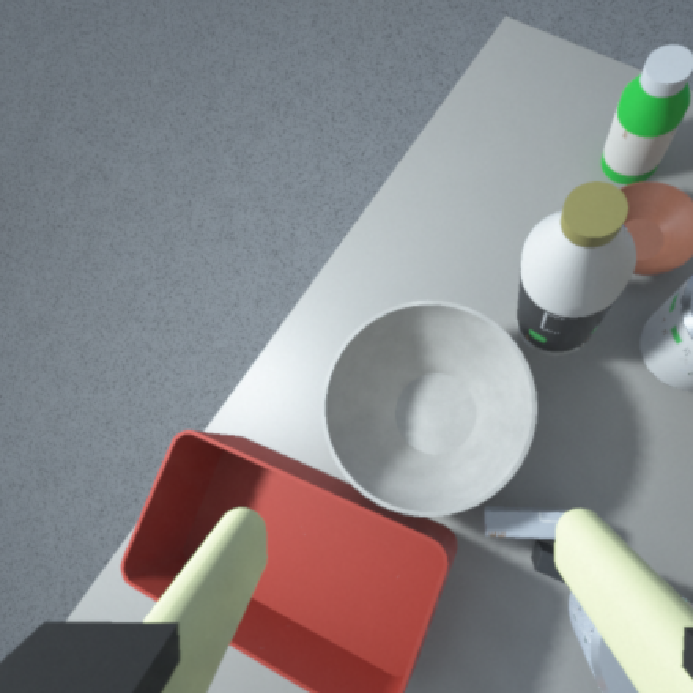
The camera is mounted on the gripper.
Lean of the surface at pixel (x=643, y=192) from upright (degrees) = 40
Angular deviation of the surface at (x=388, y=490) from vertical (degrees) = 22
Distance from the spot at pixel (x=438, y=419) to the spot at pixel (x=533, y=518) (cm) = 11
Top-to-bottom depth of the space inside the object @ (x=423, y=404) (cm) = 7
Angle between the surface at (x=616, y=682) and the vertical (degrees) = 89
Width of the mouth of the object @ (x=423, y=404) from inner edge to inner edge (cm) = 15
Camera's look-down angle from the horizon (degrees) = 69
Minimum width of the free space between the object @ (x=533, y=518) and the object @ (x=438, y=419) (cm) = 2
